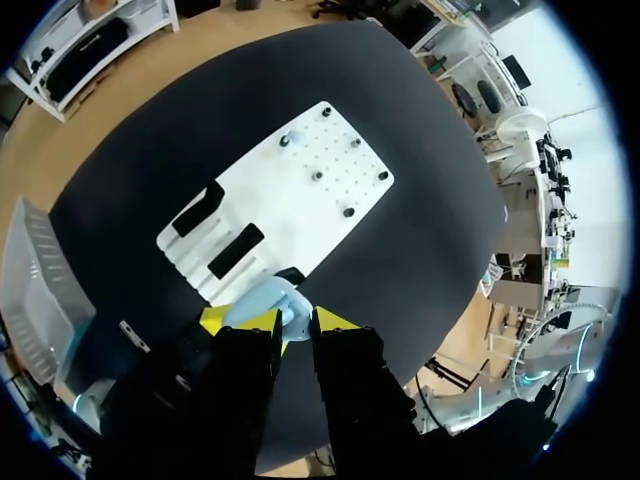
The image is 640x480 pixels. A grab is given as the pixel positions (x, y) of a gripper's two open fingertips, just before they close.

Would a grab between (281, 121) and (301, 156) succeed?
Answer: Yes

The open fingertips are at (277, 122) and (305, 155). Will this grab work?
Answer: Yes

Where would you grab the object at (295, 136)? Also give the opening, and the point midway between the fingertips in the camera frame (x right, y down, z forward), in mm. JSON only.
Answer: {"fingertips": [[284, 128], [298, 147]], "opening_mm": 33, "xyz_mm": [-19, -122, 250]}

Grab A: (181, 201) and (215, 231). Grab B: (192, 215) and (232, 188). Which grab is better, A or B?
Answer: A

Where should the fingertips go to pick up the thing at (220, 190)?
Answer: [[190, 198], [213, 225]]

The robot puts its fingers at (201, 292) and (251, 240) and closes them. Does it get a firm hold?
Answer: No

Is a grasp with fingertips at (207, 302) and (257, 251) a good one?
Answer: No

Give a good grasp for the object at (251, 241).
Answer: [[223, 236], [249, 264]]

